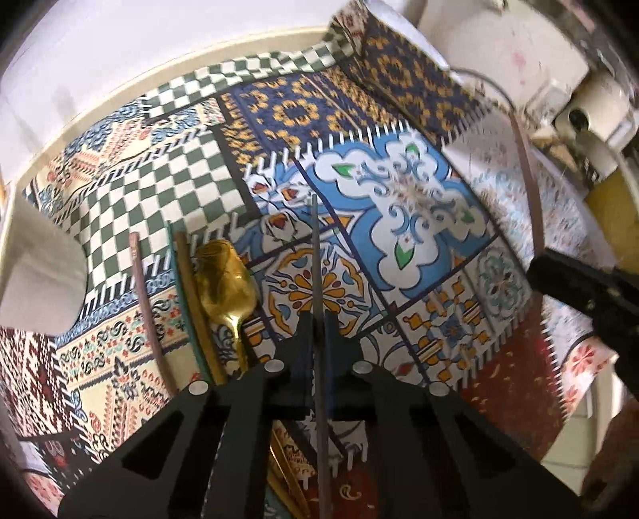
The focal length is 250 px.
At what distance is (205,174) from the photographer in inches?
6.20

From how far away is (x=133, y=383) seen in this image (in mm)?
104

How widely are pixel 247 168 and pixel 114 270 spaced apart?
4.78 inches

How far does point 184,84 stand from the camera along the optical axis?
0.585 ft

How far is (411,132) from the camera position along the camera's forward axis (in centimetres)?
20.2

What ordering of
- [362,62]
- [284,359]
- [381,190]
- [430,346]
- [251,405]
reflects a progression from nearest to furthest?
1. [251,405]
2. [284,359]
3. [430,346]
4. [381,190]
5. [362,62]

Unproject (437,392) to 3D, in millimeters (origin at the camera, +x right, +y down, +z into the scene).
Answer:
(38, 44, 65)

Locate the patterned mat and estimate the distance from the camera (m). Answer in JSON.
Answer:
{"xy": [419, 224], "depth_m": 0.163}

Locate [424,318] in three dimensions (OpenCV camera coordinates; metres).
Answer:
(0.065, 0.038, 0.141)

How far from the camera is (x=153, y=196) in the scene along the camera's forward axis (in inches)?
5.77

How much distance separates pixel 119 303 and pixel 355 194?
17.8cm

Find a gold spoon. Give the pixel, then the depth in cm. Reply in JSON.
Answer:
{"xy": [228, 276], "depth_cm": 12.5}

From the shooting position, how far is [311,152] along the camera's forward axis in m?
0.17

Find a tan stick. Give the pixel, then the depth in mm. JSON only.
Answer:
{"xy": [192, 304], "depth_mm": 125}

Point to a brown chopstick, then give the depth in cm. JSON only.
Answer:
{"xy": [146, 300], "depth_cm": 12.3}

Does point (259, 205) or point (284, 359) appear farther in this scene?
point (259, 205)

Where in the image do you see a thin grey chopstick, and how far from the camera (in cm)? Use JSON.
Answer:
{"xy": [316, 266], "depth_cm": 13.5}

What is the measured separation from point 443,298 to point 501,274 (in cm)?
6.7

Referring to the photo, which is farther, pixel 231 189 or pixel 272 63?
pixel 272 63

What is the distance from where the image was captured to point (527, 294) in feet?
0.51

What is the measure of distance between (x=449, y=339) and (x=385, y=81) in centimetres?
24.6

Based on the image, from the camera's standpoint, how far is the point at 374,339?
134 millimetres
